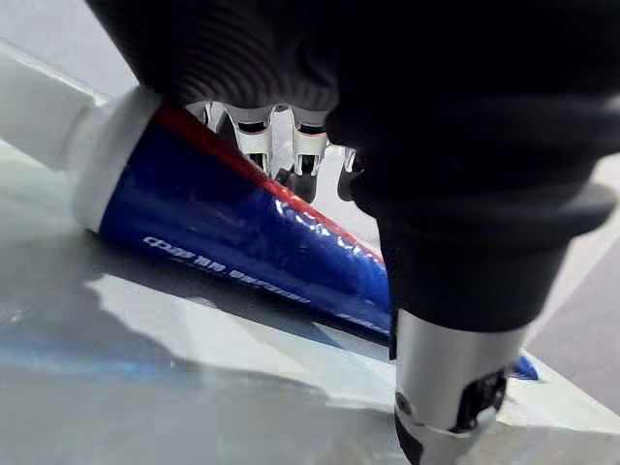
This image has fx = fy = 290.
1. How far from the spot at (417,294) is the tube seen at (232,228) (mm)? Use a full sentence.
As the crow flies, the tube seen at (232,228) to the spot at (417,294) is 56 mm.
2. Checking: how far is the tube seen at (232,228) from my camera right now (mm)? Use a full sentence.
The camera sees the tube seen at (232,228) at a depth of 89 mm.
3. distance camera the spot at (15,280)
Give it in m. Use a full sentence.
Along the camera's viewing axis, the spot at (15,280) is 0.075 m out.
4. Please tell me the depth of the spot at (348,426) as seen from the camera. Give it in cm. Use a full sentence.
Along the camera's viewing axis, the spot at (348,426) is 8.6 cm out.
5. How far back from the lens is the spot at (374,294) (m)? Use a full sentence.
The range from the camera to the spot at (374,294) is 0.129 m.
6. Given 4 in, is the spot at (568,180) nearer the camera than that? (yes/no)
yes
